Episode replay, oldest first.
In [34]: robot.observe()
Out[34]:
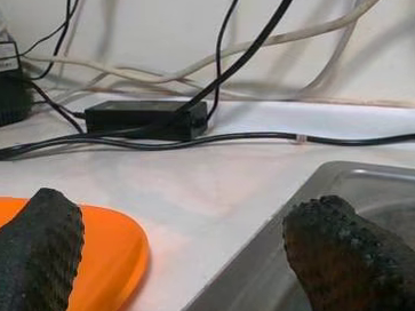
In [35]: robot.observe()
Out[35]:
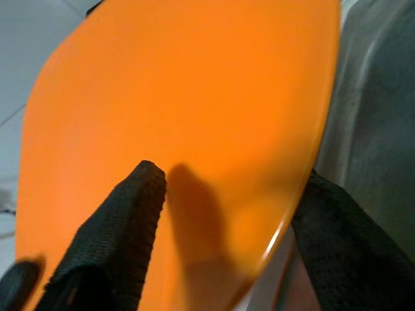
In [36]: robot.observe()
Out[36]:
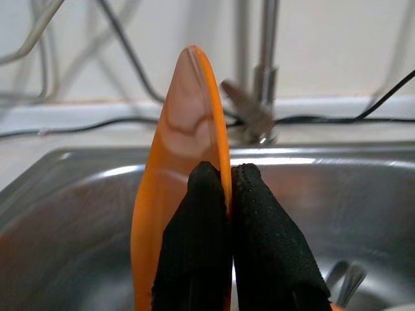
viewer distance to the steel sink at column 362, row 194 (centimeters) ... 30.2
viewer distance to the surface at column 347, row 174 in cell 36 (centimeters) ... 29.7
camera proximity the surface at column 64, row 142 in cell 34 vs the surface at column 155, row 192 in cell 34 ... surface at column 155, row 192 in cell 34
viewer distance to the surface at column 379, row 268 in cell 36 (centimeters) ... 32.2
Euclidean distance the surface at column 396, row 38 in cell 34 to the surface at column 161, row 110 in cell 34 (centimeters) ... 23.2
